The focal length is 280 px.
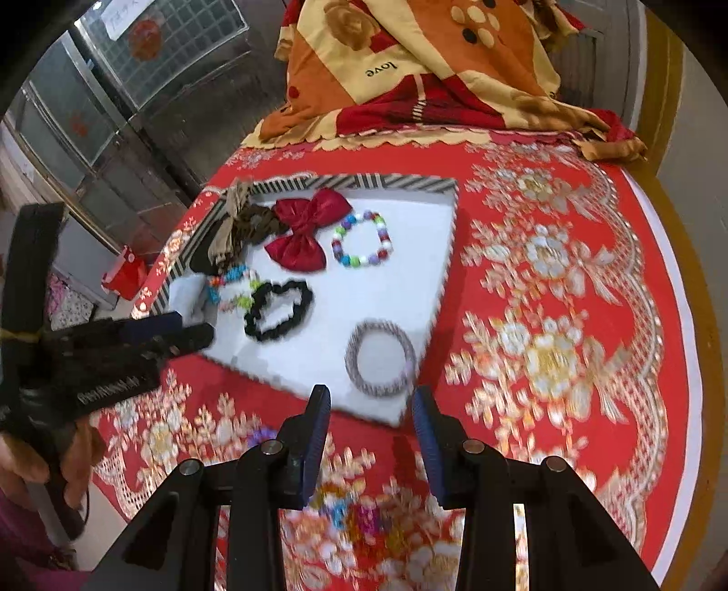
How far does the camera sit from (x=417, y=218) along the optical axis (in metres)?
0.27

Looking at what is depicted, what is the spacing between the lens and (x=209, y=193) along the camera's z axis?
0.43 metres

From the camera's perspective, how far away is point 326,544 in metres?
0.17

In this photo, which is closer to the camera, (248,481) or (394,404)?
(248,481)

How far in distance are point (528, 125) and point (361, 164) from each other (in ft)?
0.89

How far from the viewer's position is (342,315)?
0.803 ft

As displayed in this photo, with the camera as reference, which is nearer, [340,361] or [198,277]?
[340,361]

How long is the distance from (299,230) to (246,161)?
0.34 metres

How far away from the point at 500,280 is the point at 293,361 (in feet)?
0.64

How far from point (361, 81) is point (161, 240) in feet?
5.77

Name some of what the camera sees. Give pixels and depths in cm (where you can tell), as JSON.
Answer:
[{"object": "grey woven bracelet", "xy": [379, 358]}, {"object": "red floral cloth", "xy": [545, 318], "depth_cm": 20.1}, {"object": "black scrunchie", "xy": [278, 311], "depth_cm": 26.5}, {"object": "red bow", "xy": [304, 227], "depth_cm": 28.0}, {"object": "bead bracelet", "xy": [362, 237]}, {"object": "striped-rim white tray", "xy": [447, 255]}]

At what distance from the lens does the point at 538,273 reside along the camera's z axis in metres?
0.22

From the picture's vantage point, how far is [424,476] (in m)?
0.18

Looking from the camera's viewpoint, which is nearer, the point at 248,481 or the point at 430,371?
the point at 248,481

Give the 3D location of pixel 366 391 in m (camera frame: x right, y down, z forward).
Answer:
(-0.001, 0.051, 0.206)

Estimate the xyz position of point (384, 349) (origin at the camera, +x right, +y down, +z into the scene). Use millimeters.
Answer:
(14, 21, 222)

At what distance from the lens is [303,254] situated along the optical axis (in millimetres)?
272

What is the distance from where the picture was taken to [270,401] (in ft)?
0.75
